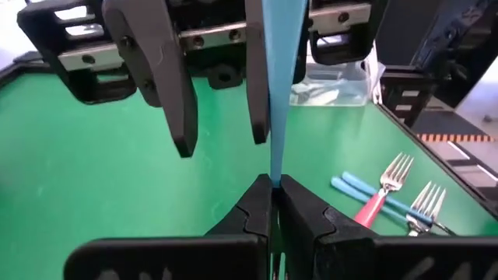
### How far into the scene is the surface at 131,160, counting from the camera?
33.3cm

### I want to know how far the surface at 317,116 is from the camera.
47.5cm

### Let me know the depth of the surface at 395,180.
34.4cm

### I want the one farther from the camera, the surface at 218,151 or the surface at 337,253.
The surface at 218,151

